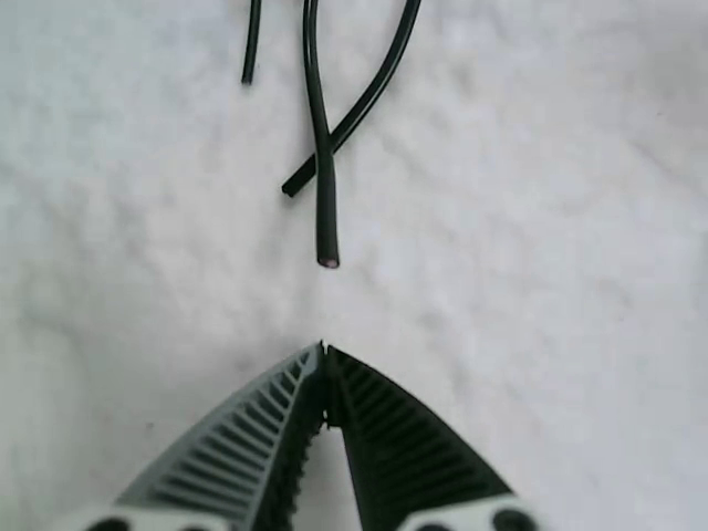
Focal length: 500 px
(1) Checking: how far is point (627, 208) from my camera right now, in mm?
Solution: Roughly 123 millimeters.
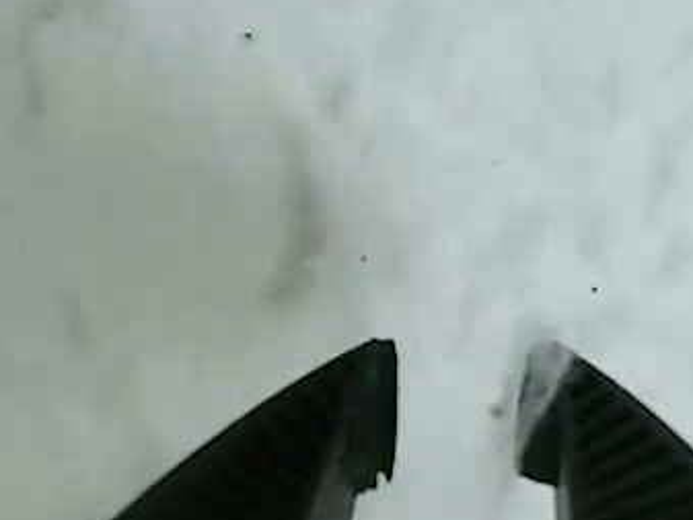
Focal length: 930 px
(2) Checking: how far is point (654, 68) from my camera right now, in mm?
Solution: Roughly 175 millimeters.
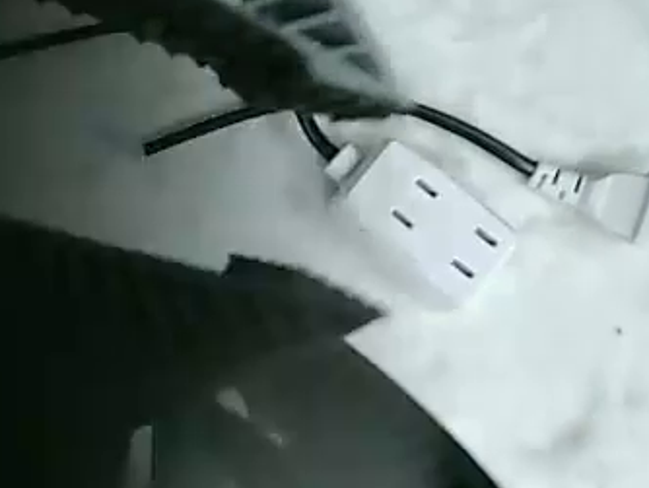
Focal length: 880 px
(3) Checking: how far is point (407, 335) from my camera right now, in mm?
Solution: Roughly 267 millimeters.
